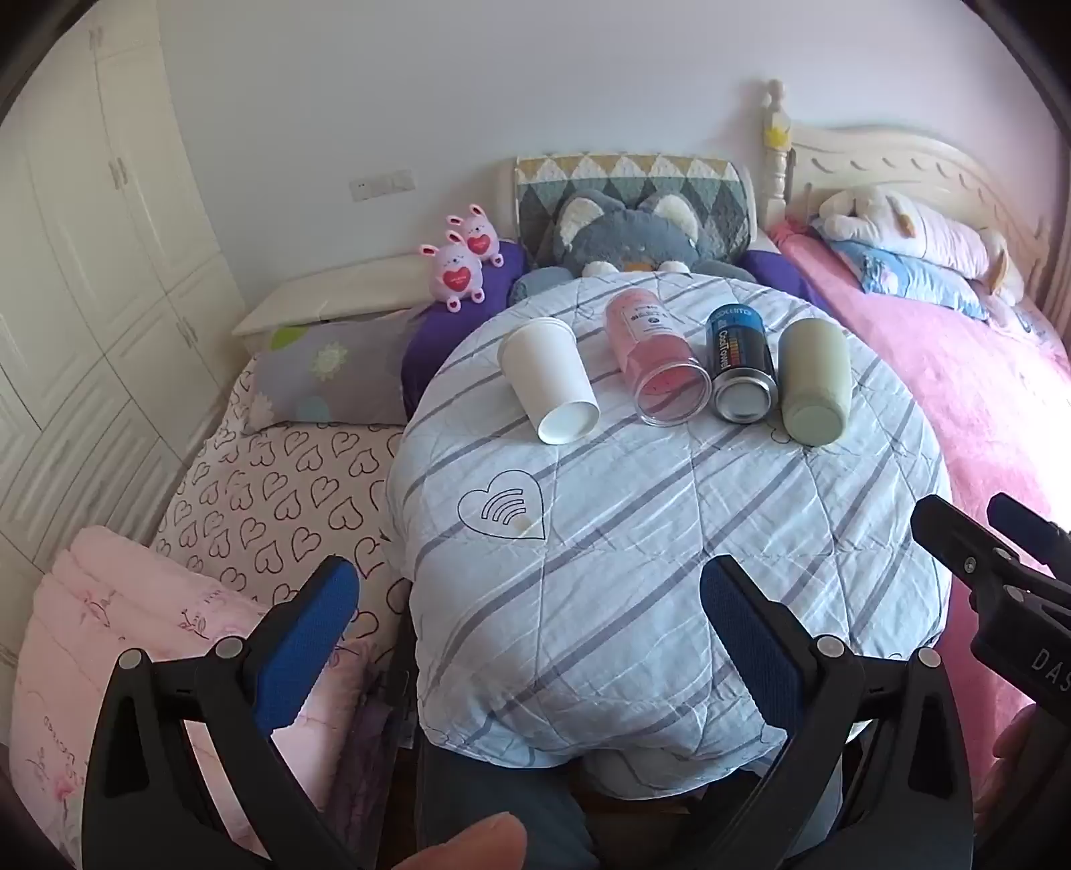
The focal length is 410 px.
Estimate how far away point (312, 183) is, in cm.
118.0
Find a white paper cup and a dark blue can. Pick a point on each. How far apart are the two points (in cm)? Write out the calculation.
White paper cup: at (547, 380), depth ≈ 31.8 cm
Dark blue can: at (740, 365), depth ≈ 29.8 cm
Difference across the image ≈ 15.7 cm
Depth difference = 31.8 - 29.8 = 2.0 cm
Total distance = √(difference across the image² + depth difference²) = √(15.7² + 2.0²) = 15.8 cm
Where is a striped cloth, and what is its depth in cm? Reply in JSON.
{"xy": [670, 536], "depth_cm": 26.7}
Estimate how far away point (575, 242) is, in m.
0.951
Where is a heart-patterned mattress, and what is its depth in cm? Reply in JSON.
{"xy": [268, 509], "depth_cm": 87.9}
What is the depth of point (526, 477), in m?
0.317
